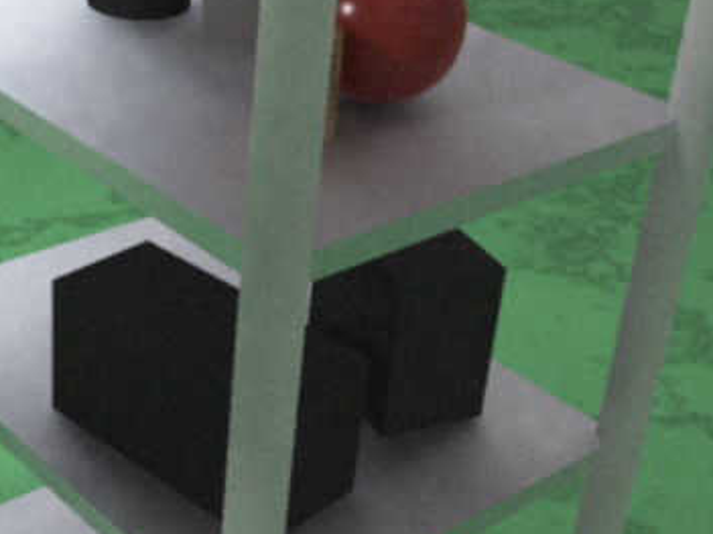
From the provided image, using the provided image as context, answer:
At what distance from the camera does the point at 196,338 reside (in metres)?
0.553

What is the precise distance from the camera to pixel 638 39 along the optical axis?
160.0 cm

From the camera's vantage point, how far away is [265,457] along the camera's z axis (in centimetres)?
45.3

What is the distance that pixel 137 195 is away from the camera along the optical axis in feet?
1.562

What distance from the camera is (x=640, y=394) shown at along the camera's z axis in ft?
2.027

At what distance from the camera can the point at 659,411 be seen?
3.150 feet

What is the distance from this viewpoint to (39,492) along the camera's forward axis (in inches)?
31.49
